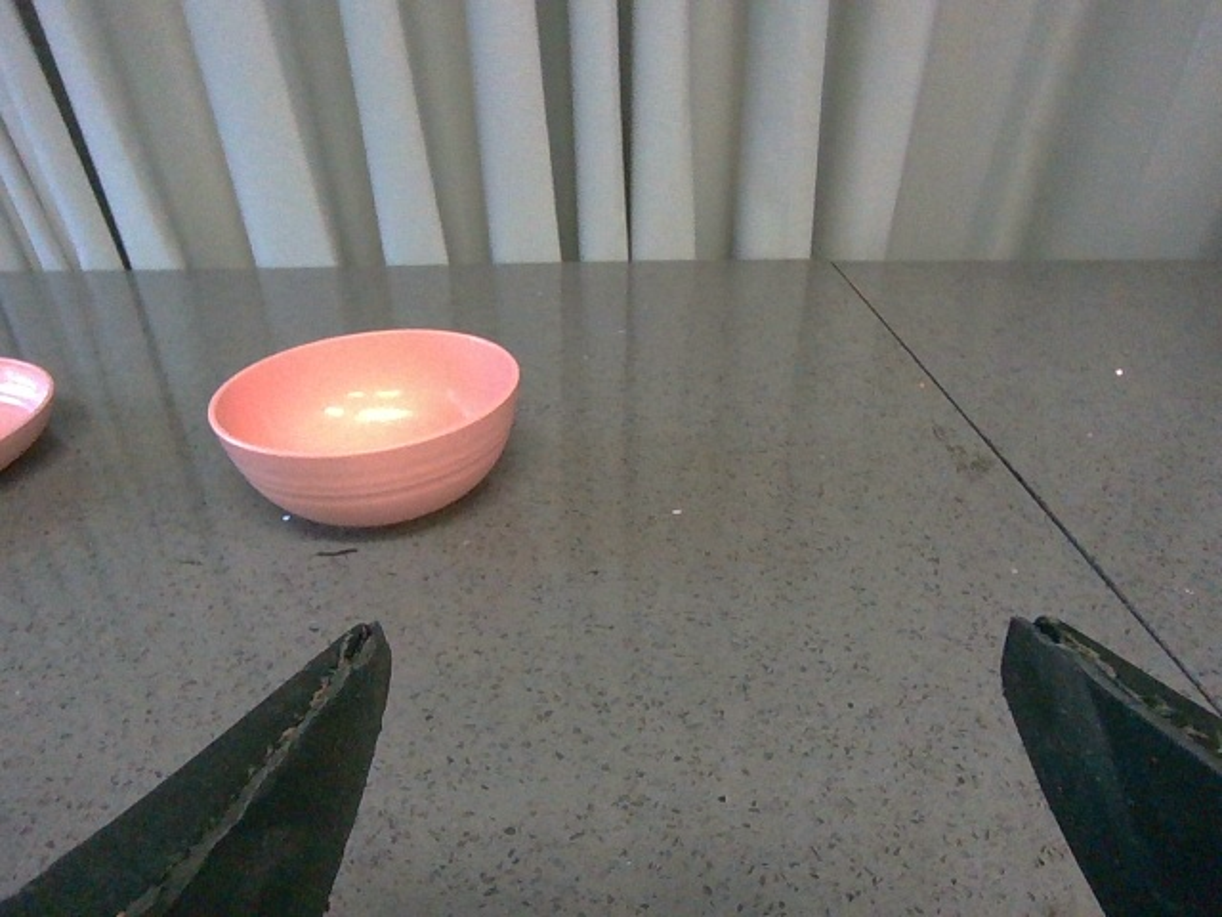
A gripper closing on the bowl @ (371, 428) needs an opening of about 119mm.
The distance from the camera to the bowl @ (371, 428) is 402mm.
